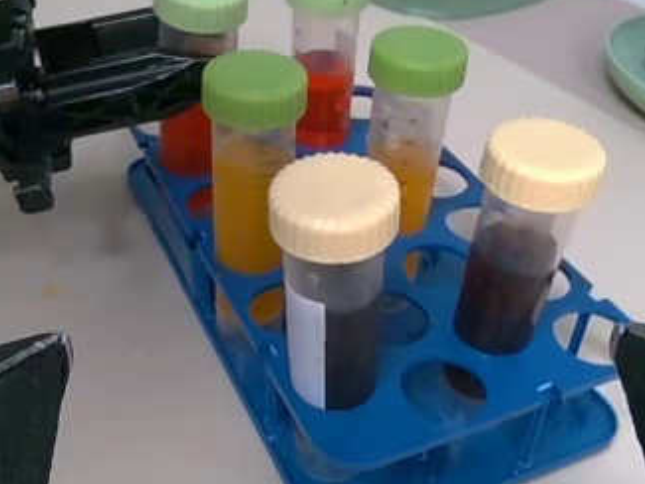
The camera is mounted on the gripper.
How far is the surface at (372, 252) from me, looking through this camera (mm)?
About 200 mm.

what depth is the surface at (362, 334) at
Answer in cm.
About 22.3 cm.

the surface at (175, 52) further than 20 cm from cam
Yes.

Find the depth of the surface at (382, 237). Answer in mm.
About 200 mm.

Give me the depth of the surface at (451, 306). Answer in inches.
About 11.2 in.

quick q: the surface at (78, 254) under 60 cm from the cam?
Yes.

